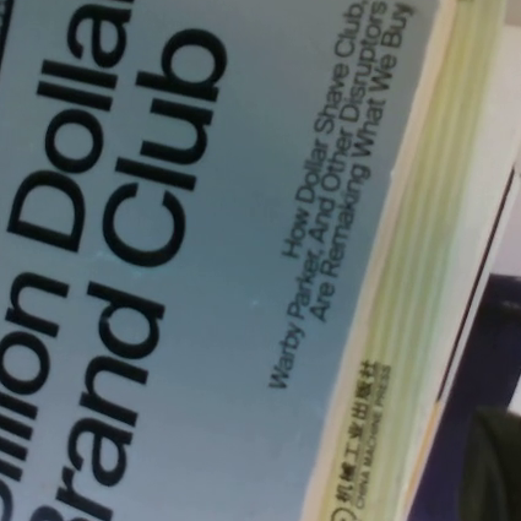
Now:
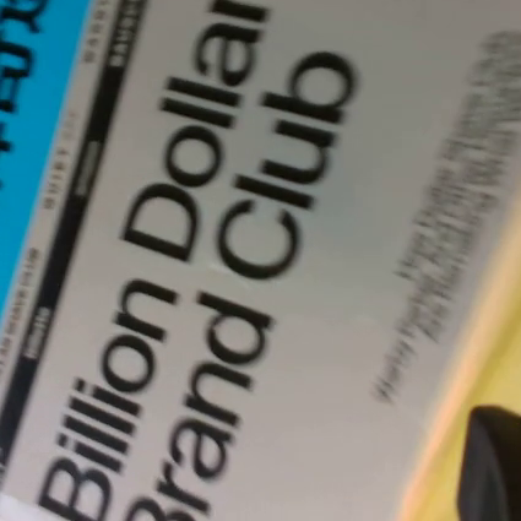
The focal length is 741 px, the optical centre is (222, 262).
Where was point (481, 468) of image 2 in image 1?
on the gripper
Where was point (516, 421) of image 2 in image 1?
on the gripper
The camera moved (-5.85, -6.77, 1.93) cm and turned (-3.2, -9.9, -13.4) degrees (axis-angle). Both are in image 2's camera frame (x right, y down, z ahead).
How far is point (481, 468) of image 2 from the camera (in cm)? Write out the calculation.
Match in image 1: it moves with the camera, so can't triangulate
Estimated depth ≈ 10.8 cm
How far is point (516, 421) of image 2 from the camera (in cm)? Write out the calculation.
Match in image 1: it moves with the camera, so can't triangulate
Estimated depth ≈ 10.8 cm
